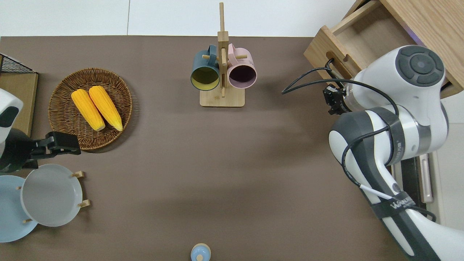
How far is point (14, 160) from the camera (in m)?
0.38
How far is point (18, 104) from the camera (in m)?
0.35
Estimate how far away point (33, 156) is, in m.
0.43
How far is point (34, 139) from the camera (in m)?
0.42
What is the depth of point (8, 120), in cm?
34.9
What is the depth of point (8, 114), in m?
0.34
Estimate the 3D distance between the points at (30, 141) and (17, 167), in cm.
4.3
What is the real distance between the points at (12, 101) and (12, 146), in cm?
7.4
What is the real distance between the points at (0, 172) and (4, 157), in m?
0.04
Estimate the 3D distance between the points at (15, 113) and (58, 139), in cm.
8.7
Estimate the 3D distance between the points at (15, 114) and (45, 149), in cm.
9.7
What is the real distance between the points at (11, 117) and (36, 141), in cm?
8.4
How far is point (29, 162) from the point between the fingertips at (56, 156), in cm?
4.6
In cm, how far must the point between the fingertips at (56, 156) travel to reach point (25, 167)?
5.3
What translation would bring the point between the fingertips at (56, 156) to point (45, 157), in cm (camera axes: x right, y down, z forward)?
3.1, -0.7, -7.4
